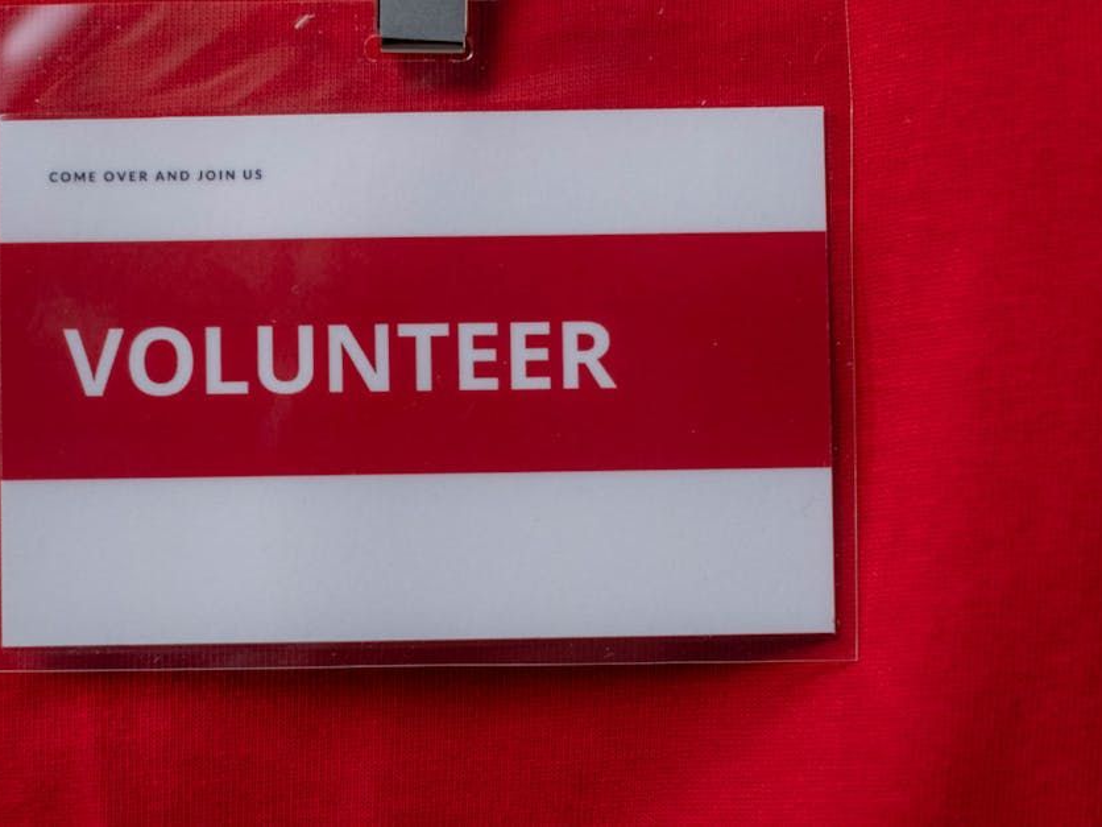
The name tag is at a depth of 226mm.
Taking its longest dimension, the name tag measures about 90mm.
